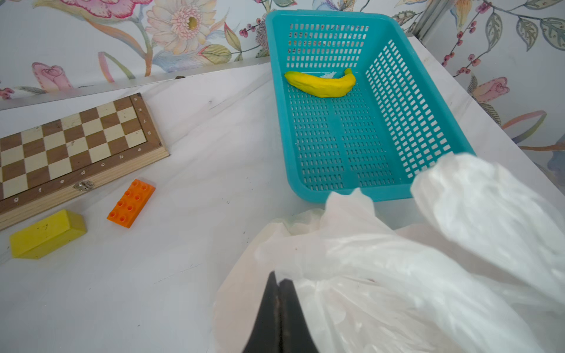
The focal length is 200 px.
Question: Coming at the orange brick near [131, 203] from the side opposite the yellow block near [45, 234]: is that the right or left in the camera image?
Answer: Right.

Question: Does dragging the orange brick near [131, 203] rightward take it away from the middle of the image?
Answer: No.

